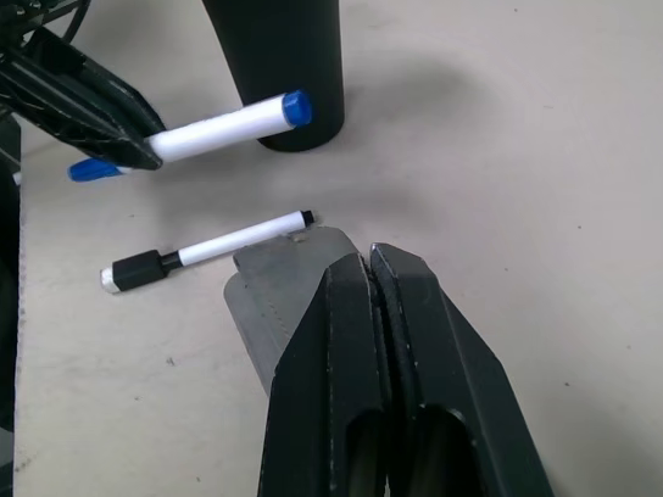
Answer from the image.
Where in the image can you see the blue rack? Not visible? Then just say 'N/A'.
N/A
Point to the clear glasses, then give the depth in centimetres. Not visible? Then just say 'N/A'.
N/A
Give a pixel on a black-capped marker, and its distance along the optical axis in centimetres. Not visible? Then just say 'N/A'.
202,251, 24 centimetres
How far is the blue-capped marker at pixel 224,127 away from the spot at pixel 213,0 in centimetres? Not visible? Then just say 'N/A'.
Around 6 centimetres, point to point.
